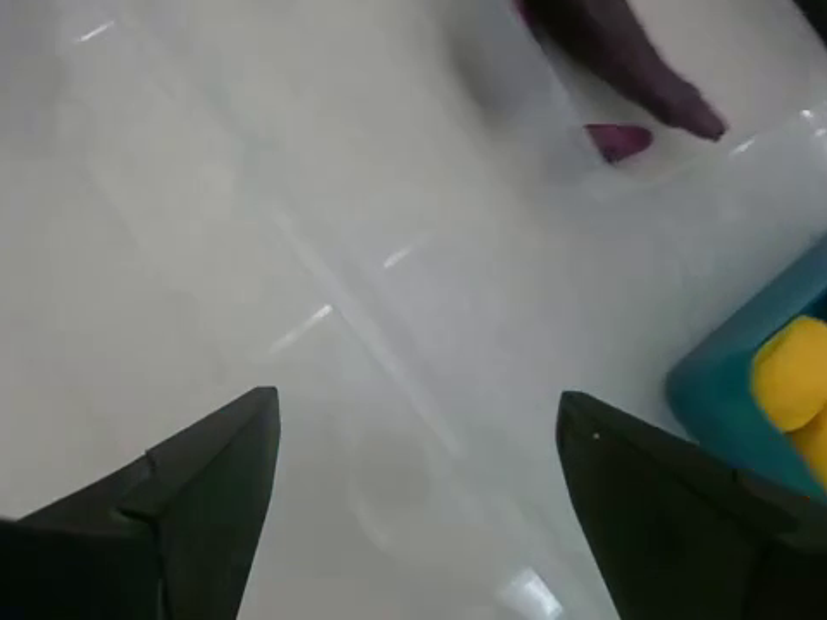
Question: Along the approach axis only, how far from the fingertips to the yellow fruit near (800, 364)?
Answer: roughly 4.4 inches

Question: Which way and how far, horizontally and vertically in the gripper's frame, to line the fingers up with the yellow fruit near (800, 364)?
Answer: right 6.6 inches and down 1.7 inches

